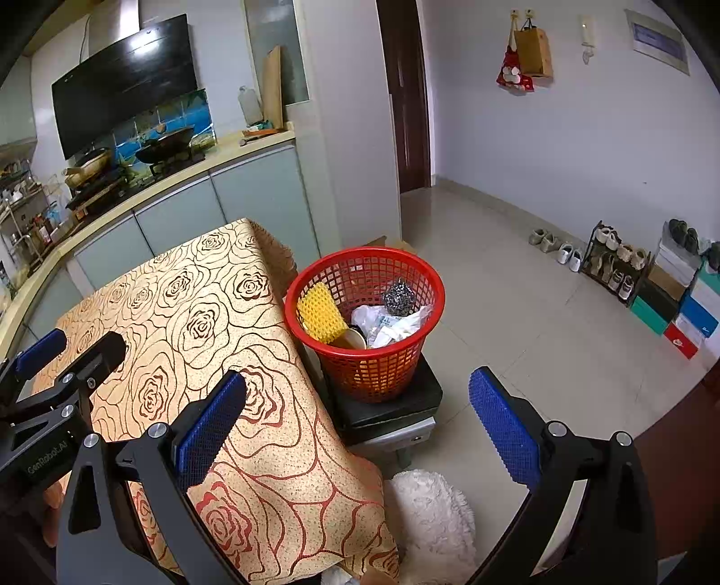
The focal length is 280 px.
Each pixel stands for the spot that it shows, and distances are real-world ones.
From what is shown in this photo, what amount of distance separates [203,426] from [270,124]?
1.291 metres

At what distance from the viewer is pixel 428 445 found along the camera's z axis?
78.4cm

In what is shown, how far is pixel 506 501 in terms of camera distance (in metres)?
0.585

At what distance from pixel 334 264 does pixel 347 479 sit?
0.316 m

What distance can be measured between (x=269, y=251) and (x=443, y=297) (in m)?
0.487

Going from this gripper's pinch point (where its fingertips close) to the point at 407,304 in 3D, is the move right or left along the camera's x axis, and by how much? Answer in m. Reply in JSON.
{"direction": "right", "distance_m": 0.069}

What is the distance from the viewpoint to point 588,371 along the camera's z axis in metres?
0.834

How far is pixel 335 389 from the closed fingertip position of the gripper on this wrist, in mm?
341

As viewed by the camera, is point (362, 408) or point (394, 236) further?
point (394, 236)

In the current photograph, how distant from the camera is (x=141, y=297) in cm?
41.6

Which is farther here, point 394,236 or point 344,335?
point 394,236

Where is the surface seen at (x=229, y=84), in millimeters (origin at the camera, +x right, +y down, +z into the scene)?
(-723, -1195, 1100)

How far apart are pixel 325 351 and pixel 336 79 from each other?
2.993 ft

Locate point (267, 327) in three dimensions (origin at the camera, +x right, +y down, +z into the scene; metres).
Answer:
(-0.110, 0.038, 0.323)

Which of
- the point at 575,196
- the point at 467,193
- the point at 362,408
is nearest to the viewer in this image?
the point at 362,408

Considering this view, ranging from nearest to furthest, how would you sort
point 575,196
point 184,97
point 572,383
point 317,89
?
point 317,89
point 572,383
point 184,97
point 575,196

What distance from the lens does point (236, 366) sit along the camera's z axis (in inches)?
11.16

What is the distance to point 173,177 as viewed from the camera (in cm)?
84.4

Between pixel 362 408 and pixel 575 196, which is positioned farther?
pixel 575 196

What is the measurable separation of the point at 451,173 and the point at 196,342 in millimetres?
2377

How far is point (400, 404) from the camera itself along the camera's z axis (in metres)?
0.424

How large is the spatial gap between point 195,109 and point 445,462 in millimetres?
1995

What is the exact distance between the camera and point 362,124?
88.3 centimetres

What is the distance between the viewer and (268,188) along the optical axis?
110.1 cm

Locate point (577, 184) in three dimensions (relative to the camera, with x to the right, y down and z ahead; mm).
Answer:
(1360, -690, 1209)

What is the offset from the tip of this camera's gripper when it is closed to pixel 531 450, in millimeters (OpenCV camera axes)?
(49, 8, -70)

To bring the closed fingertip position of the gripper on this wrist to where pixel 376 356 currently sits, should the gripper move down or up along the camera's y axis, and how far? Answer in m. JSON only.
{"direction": "down", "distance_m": 0.027}
